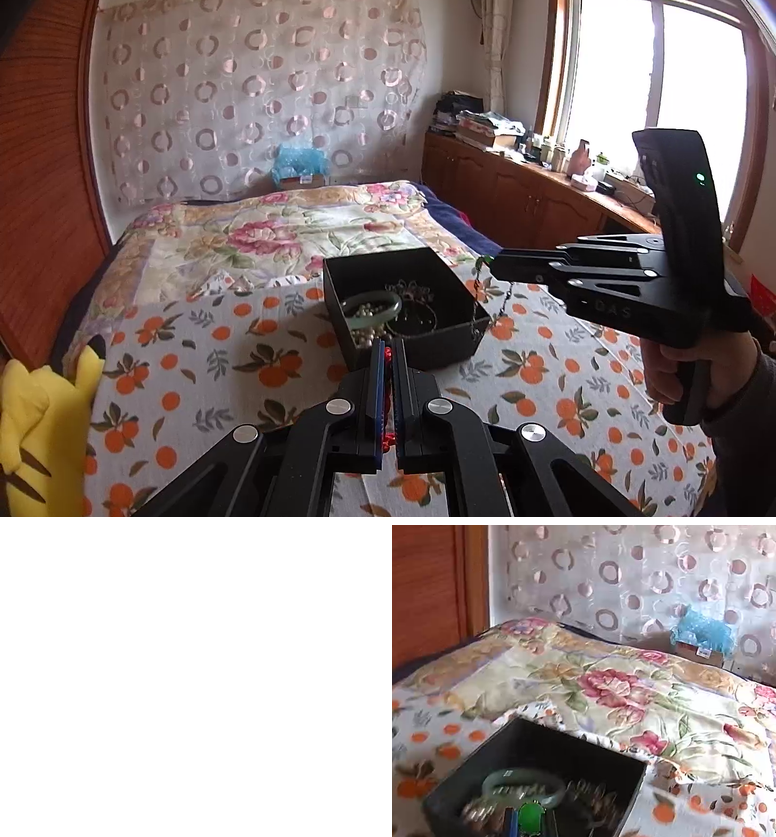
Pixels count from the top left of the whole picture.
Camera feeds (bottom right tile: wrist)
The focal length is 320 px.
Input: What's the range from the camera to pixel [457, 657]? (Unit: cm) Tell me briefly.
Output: The picture puts pixel [457, 657] at a depth of 107 cm.
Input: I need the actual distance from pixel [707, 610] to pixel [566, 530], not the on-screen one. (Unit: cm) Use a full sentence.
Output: Measured in 3D, the distance from pixel [707, 610] to pixel [566, 530] is 100 cm.
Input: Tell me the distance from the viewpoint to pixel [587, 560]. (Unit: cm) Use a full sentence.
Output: The estimated depth of pixel [587, 560] from the camera is 197 cm.
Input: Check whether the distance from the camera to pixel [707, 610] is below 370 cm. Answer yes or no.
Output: Yes
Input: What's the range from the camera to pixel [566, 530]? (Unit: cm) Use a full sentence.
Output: In this image, the depth of pixel [566, 530] is roughly 193 cm.
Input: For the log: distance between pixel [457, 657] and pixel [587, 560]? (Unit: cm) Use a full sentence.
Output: The actual distance between pixel [457, 657] and pixel [587, 560] is close to 123 cm.
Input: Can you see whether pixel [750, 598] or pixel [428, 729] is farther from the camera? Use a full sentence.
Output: Of pixel [750, 598] and pixel [428, 729], the one with the larger depth is pixel [750, 598].
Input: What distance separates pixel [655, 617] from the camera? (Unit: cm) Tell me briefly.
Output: Pixel [655, 617] is at a depth of 199 cm.
